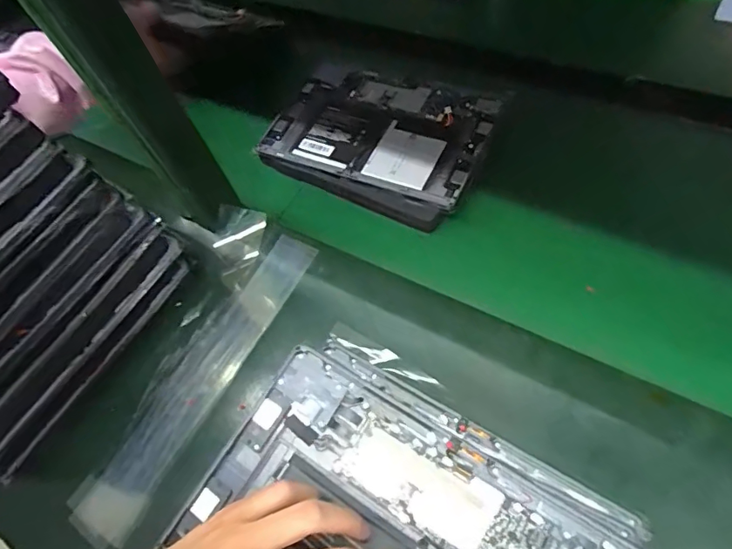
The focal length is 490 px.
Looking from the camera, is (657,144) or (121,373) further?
(657,144)

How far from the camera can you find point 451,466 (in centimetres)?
30.1

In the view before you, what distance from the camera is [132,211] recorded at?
1.428 feet

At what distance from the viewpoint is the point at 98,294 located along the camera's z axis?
0.451 m

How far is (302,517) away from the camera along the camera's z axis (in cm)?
25.7

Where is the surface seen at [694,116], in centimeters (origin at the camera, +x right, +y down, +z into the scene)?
(37.1, -17.9, 55.7)

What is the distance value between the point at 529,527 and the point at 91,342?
0.406 meters

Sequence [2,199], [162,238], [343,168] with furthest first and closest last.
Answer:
[343,168] → [162,238] → [2,199]

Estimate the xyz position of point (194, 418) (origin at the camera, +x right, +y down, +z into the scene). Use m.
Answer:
(-0.163, 0.138, 0.469)

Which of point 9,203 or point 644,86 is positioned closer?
point 9,203

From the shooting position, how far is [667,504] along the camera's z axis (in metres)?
0.372

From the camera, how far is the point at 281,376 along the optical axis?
0.348 meters

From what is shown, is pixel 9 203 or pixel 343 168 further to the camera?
pixel 343 168

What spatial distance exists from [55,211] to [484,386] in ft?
1.237

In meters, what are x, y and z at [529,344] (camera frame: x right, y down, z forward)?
(0.145, 0.062, 0.438)

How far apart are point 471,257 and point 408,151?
14.4cm

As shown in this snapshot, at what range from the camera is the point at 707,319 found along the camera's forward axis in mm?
417

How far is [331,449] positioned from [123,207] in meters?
0.275

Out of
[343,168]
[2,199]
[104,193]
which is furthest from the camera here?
[343,168]

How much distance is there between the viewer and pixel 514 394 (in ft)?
1.394

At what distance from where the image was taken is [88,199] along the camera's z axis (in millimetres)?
397

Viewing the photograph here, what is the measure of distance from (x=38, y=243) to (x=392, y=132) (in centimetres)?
36.8

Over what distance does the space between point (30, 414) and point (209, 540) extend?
0.288 m
